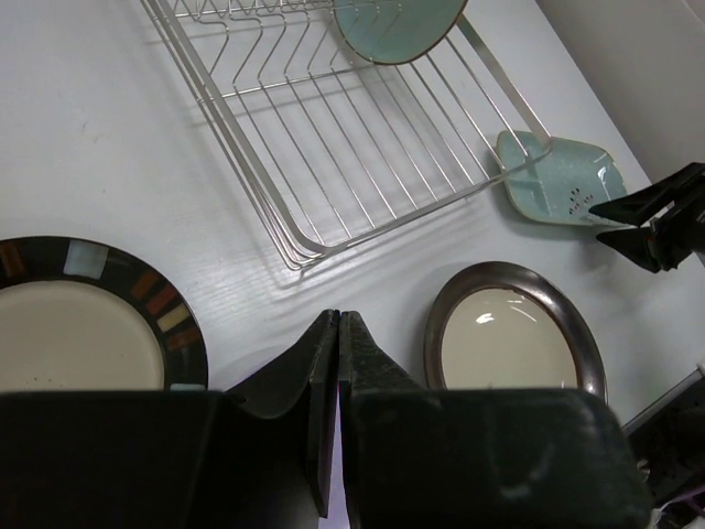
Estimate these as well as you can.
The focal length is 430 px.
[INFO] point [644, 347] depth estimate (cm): 54
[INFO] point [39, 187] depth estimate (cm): 36
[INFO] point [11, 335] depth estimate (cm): 31
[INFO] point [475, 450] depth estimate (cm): 3
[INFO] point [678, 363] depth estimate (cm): 55
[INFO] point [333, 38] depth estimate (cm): 54
